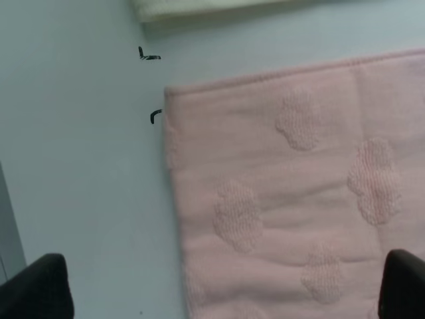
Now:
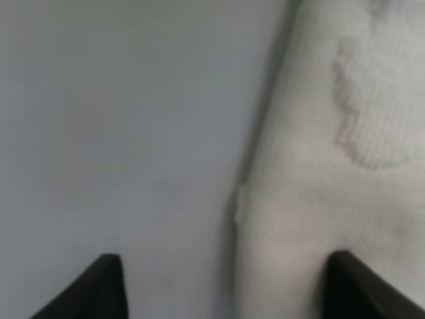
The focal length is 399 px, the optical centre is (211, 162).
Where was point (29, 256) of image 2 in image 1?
[37, 26]
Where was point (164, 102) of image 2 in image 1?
out of view
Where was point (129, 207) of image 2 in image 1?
out of view
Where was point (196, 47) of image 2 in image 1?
out of view
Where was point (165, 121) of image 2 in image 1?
out of view
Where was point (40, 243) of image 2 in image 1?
[40, 17]
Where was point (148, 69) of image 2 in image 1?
out of view
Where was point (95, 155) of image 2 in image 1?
out of view
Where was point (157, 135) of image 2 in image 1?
out of view
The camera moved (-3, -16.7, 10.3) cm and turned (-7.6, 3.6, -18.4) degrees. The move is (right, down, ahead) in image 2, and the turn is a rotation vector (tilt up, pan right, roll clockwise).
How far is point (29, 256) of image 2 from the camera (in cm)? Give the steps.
Same point in image 1: (37, 26)
Lens distortion: small
Corrected for the turn = (37, 26) rotated by (7.6, -3.6, 18.4) degrees = (60, -99)
Parallax in y = -99 - 256 = -355 px
Pixels from centre = -99 - 162 = -261 px
Depth = (focal length × move down - pixels from centre × move ahead) / parallax = (399 × (-16.7) - (-261) × 10.3) / (-355) = (-6663.3 - (-2688.3)) / (-355) = -3975 / (-355) = 11.2 cm
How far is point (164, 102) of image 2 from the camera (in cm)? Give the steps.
Same point in image 1: out of view, so can't triangulate
Depth ≈ 10.4 cm
